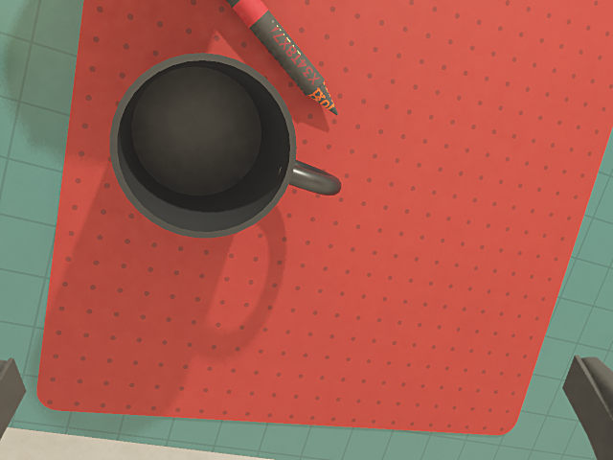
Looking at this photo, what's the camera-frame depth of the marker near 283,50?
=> 31.0 centimeters
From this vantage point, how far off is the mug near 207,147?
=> 32.4 centimeters
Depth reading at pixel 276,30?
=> 30.6 centimeters
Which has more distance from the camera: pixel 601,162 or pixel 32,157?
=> pixel 601,162
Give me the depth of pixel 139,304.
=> 34.2 centimeters
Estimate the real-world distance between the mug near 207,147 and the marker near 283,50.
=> 7.1 centimeters
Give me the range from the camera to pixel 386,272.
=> 37.7 centimeters
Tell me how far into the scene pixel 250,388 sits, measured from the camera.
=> 37.5 centimeters
